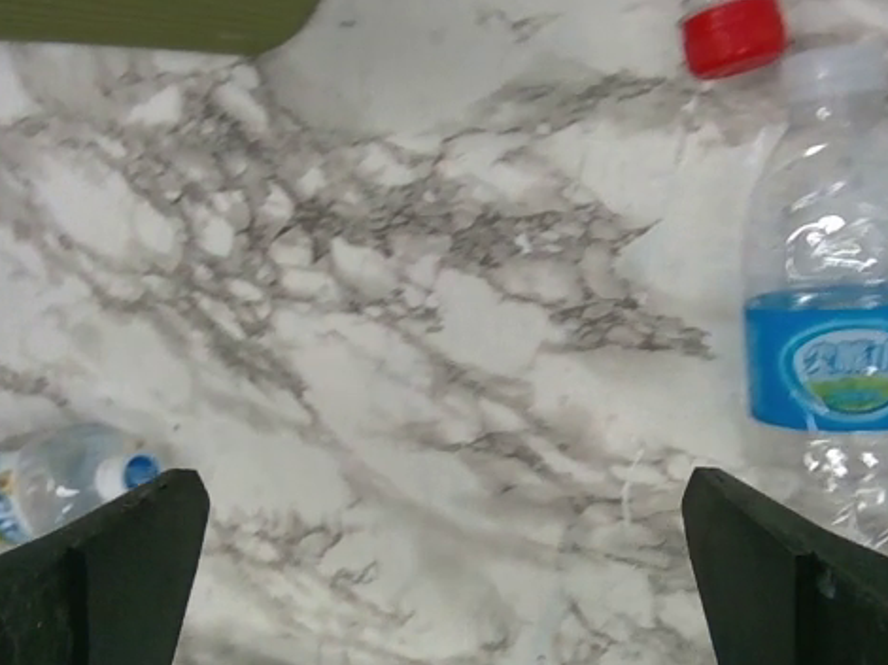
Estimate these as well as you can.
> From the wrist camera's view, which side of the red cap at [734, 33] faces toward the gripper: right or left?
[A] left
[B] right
A
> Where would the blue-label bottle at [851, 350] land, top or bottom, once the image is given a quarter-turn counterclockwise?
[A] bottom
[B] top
B
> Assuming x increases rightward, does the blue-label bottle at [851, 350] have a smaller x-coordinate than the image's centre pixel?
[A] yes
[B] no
B
